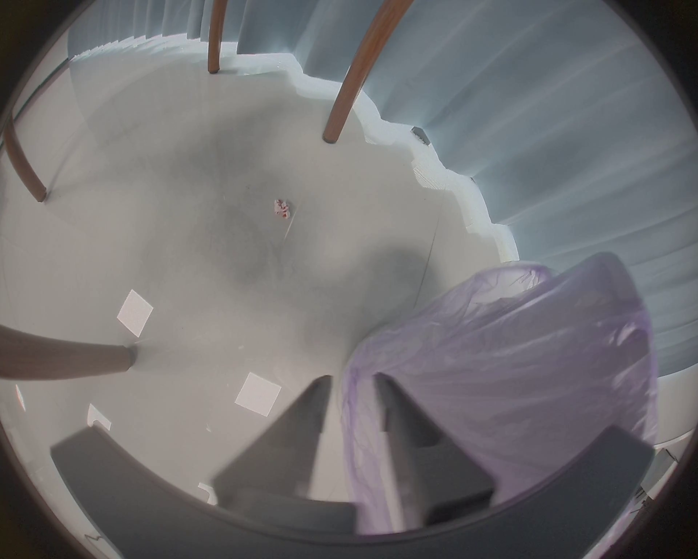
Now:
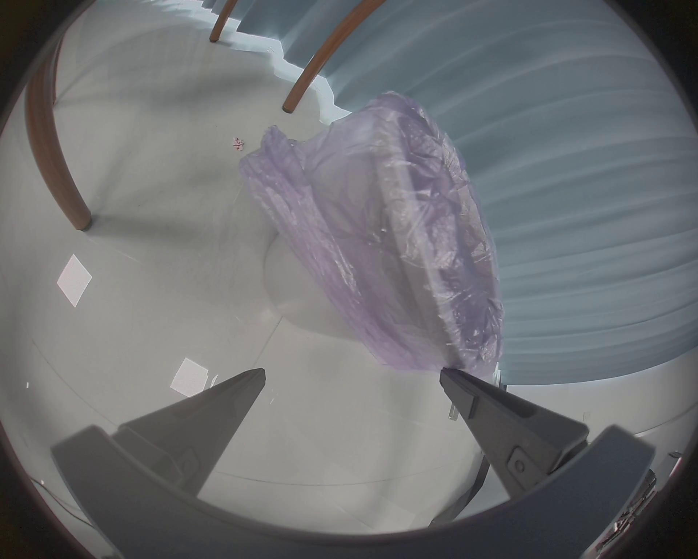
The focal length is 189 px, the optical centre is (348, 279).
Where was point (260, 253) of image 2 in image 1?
[343, 349]
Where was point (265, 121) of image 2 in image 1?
[307, 163]
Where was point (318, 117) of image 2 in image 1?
[363, 137]
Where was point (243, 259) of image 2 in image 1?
[325, 363]
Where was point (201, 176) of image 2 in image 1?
[249, 269]
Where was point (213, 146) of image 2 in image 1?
[252, 219]
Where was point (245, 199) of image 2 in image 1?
[312, 287]
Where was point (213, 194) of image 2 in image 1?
[271, 291]
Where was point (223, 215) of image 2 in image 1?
[291, 317]
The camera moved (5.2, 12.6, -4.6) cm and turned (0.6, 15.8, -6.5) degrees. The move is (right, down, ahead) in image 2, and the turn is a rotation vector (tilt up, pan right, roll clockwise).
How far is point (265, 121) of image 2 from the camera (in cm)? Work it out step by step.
In image 1: (307, 163)
Lens distortion: too large to triangulate
Depth by eye ≈ 28.9 cm
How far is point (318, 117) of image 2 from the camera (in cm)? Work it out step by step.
In image 1: (363, 137)
Lens distortion: too large to triangulate
Depth by eye ≈ 38.7 cm
